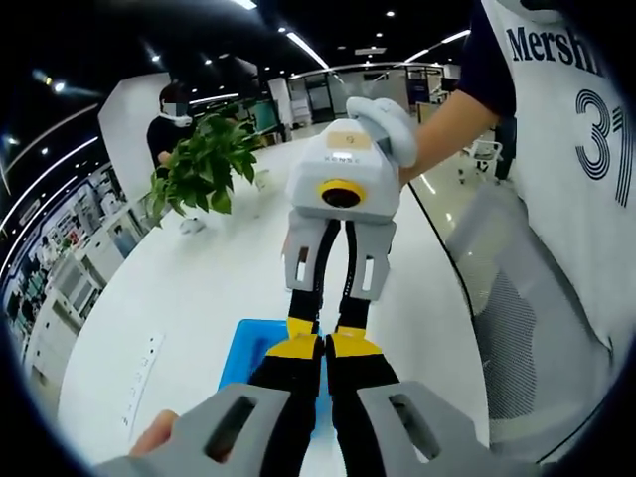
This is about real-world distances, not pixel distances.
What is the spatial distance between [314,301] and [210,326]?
302 millimetres

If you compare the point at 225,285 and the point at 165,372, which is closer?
the point at 165,372

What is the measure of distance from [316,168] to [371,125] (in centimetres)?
4.9

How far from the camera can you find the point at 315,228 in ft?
0.544

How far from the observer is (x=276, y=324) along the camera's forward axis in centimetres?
27.0

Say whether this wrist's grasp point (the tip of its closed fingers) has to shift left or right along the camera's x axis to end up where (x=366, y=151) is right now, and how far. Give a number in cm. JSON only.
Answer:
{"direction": "right", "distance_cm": 2.0}

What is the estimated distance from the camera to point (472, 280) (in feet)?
1.048

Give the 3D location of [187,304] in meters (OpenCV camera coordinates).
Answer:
(-0.307, 0.147, 0.390)

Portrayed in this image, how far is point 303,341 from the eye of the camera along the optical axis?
102 mm

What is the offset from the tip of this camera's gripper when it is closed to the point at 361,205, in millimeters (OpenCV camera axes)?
(21, -80, 12)

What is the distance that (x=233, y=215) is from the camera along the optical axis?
2.273ft

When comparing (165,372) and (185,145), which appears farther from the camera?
(185,145)

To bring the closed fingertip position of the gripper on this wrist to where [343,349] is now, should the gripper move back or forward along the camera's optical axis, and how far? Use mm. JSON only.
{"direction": "back", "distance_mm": 22}

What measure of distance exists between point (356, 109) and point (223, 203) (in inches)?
19.81

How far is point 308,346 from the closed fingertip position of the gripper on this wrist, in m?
0.021

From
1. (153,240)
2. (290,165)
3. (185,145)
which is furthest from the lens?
(290,165)

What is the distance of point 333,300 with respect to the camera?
1.129 ft

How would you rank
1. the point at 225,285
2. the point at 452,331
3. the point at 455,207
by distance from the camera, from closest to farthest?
the point at 452,331, the point at 225,285, the point at 455,207

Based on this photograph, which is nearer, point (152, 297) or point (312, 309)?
point (312, 309)

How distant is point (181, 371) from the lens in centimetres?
25.7

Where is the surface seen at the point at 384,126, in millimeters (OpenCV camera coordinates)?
(38, -70, 113)

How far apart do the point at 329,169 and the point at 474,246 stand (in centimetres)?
35.8

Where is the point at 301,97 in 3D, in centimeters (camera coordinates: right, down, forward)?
(-63.2, -435.9, 537.0)

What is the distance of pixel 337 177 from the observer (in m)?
0.108

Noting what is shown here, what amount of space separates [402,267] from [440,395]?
0.237 meters

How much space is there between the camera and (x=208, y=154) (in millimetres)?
447
